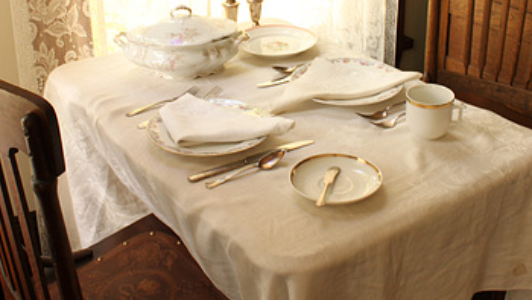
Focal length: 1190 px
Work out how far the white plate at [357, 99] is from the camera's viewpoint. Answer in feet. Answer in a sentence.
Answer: The camera sees the white plate at [357, 99] at a depth of 7.8 ft.
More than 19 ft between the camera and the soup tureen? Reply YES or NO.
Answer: NO
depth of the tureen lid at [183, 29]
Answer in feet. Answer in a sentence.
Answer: As far as I can tell, the tureen lid at [183, 29] is 8.2 ft from the camera.
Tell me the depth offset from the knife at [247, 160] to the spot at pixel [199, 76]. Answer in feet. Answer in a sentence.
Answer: The depth of the spot at pixel [199, 76] minus the depth of the knife at [247, 160] comes out to 1.1 ft.
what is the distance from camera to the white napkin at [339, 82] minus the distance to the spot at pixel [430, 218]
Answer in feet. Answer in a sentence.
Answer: Behind the spot at pixel [430, 218], at a greater camera distance, sits the white napkin at [339, 82], by 1.2 ft.
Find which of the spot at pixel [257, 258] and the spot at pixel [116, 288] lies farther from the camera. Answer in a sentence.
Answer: Of the two, the spot at pixel [257, 258] and the spot at pixel [116, 288], the farther is the spot at pixel [116, 288].
